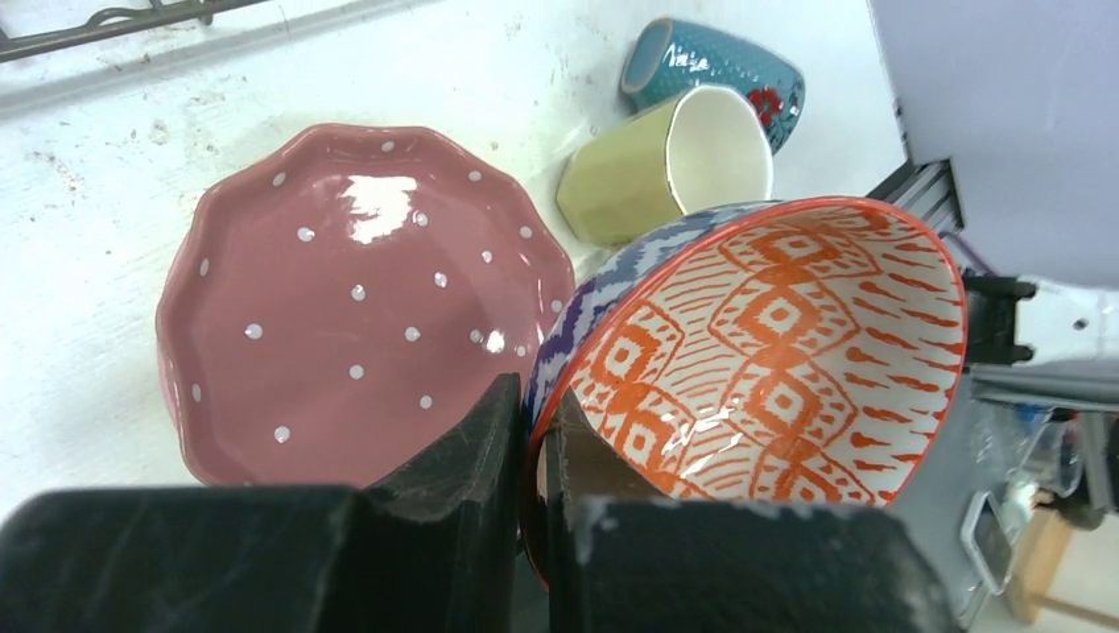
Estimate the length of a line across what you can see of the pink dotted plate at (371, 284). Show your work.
True span: about 18.3 cm
Edges: (171, 414), (520, 187)
Span in pixels = sqrt((520 - 171)^2 + (414 - 187)^2) = 416 px
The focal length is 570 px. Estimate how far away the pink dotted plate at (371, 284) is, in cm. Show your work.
Distance from the camera = focal length * true span / span in pixels = 570 * 18.3 / 416 = 25.1 cm
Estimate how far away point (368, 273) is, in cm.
25.9
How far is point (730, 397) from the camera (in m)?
0.178
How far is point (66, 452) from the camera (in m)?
0.237
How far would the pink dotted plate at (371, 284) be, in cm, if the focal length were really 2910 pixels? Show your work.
Distance from the camera = focal length * true span / span in pixels = 2910 * 18.3 / 416 = 128.0 cm
